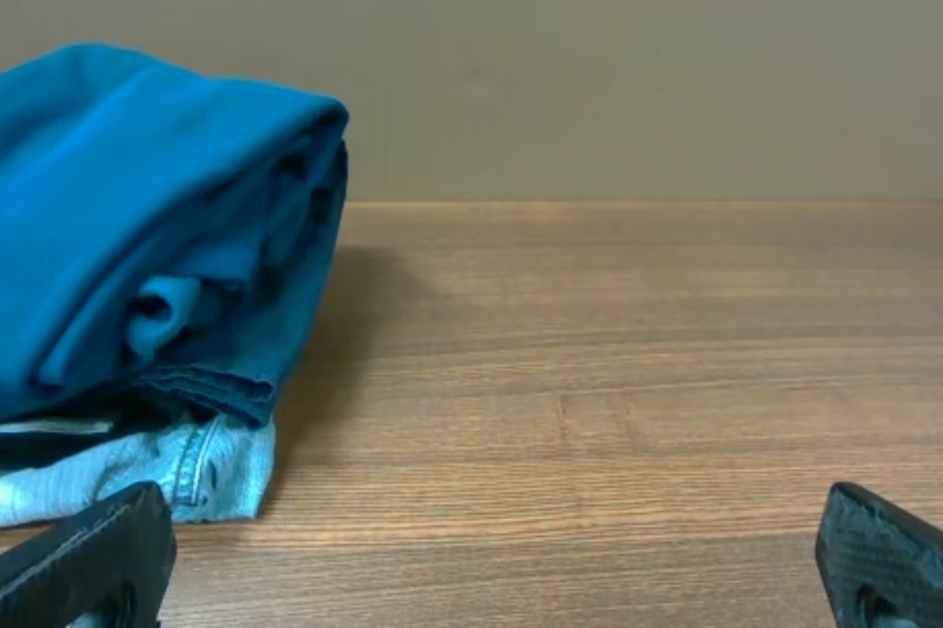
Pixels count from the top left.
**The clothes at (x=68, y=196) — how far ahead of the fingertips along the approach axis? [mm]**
220

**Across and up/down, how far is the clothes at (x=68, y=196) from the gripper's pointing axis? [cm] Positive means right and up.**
[-19.9, -2.8]

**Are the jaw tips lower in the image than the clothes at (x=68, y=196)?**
yes

